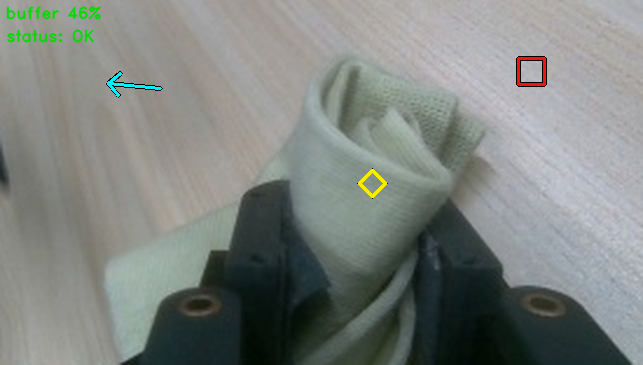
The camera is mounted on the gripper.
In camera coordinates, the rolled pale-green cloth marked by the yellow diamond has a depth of 7.8 cm.
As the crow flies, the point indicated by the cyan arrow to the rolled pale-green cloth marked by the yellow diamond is 14.5 cm.
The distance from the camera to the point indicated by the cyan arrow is 18.7 cm.
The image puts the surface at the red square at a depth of 12.5 cm.
